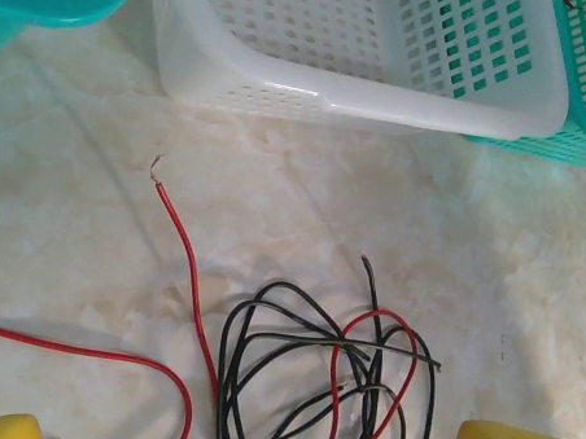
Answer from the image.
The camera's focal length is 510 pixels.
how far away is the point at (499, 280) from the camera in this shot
The camera is 17.2 in from the point at (499, 280).

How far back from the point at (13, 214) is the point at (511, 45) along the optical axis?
4.9 in behind.

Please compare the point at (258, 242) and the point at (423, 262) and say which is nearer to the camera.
The point at (258, 242), by the look of it.

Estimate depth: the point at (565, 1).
Depth: 23.0 in.

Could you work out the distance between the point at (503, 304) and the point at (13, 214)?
Straight line: 14.7 in.

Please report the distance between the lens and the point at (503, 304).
It's about 17.0 in away.

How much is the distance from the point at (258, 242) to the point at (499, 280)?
The distance is about 9.3 in.

